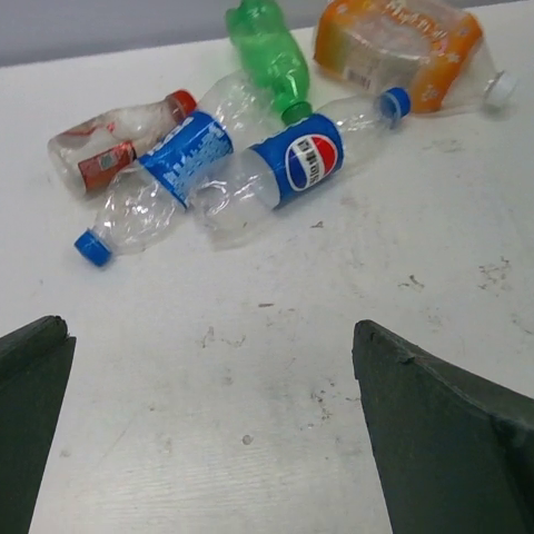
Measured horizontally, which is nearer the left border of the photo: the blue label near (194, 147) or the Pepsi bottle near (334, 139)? The blue label.
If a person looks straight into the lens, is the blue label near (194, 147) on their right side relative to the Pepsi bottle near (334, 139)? Yes.
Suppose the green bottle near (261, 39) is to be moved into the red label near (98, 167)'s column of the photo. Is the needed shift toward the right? No.
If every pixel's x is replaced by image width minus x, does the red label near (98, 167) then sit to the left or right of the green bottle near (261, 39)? Right.
